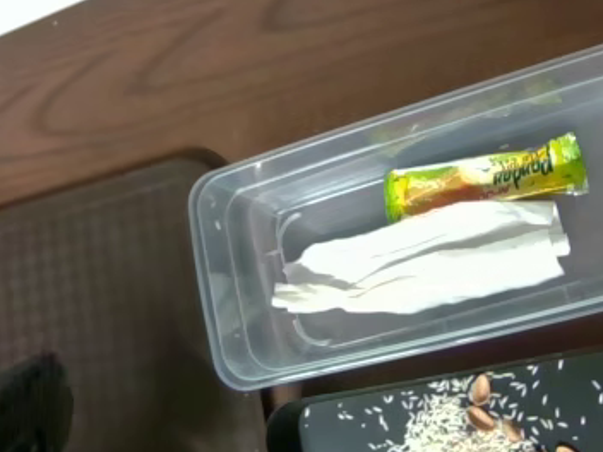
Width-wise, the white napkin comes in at 0.062 m.
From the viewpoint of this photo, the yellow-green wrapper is 0.368 m away.
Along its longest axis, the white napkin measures 0.194 m.
